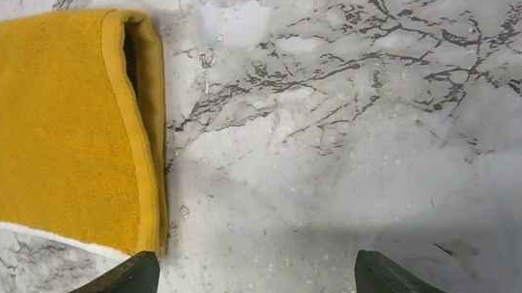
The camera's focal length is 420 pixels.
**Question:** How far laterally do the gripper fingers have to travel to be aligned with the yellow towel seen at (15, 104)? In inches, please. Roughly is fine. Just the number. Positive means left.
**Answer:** 6

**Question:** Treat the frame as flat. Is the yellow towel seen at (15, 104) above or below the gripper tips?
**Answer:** above

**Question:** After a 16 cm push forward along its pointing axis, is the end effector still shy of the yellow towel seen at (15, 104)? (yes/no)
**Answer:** no

